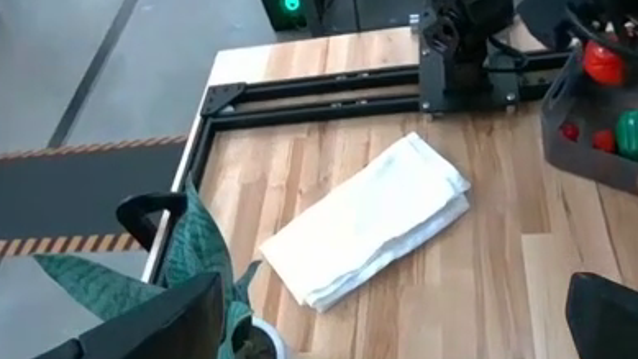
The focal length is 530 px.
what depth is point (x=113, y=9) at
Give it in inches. 124.3
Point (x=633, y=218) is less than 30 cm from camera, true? no
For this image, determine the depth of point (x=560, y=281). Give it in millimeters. 518
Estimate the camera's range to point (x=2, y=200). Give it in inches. 89.5
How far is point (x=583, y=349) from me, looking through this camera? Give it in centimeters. 9.7
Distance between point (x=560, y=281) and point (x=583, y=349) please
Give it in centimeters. 46.9
